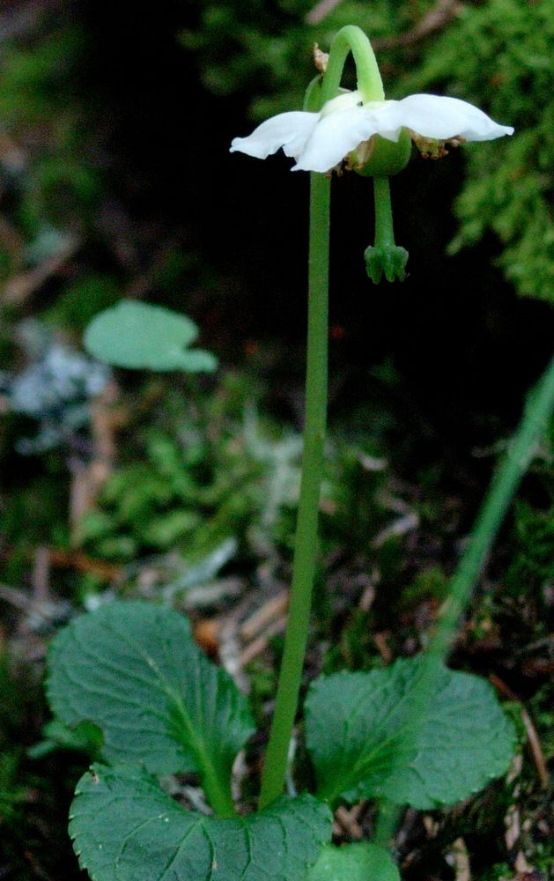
**Estimate the distance between the camera and the drooping flower head seen at column 368, row 131.
[A] 150 mm [B] 86 mm**
B

**Estimate the distance between the camera and the flower stalk seen at column 308, row 499.
[A] 965 mm [B] 210 mm [C] 451 mm [D] 98 mm**
D

**Estimate the distance between the camera and the brown stick seen at column 528, row 729.
[A] 65 mm [B] 189 mm [C] 322 mm [D] 111 mm**
D

**Estimate the distance between the camera and the white flower seen at column 365, row 123.
[A] 33 mm [B] 54 mm [C] 21 mm [D] 86 mm**
D

**Estimate the distance between the camera and the pale green leaf in background seen at column 146, row 338.
[A] 627 mm [B] 147 mm [C] 303 mm [D] 1296 mm**
B

**Estimate the distance between the camera and the spot at pixel column 77, row 158.
[A] 420 mm [B] 2002 mm [C] 192 mm [D] 917 mm**
C

**Let me know the depth of the spot at pixel column 387, row 691.
[A] 109 mm [B] 177 mm [C] 41 mm [D] 67 mm**
A

**From the camera, how far is the spot at pixel column 471, row 405?
[A] 144 mm [B] 269 mm**
A

